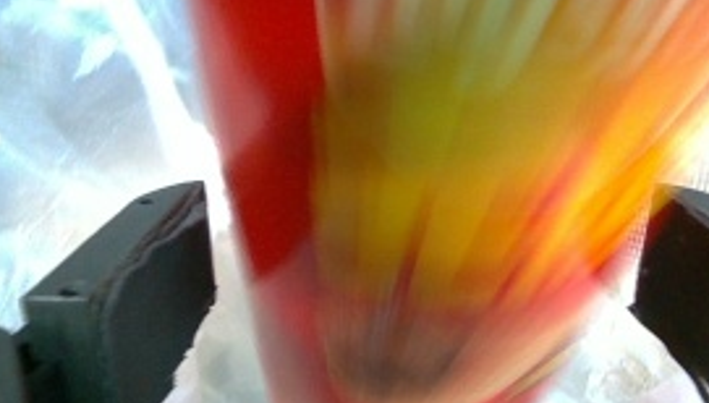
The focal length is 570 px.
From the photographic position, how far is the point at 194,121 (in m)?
0.195

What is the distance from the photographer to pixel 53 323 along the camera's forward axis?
2.57 inches

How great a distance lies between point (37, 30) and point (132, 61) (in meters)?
0.029

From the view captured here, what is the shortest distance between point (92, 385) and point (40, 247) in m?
0.074

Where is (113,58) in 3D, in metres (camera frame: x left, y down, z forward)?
(0.070, -0.042, 0.167)

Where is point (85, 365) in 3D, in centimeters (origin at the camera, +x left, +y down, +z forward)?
(3.1, 1.9, 6.7)

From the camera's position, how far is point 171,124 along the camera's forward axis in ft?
0.615

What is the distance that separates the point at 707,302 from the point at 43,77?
155 mm

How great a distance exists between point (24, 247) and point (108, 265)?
0.067 m

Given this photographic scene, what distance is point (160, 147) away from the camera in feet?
0.607

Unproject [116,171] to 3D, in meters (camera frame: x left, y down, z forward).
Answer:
(0.070, -0.009, 0.171)

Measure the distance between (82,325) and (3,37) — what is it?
0.105 meters

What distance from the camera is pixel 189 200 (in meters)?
0.092

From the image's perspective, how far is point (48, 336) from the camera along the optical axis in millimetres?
66

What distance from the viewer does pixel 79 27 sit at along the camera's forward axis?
0.157m

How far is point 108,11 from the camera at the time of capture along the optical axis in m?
0.162

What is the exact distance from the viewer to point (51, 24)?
0.150m
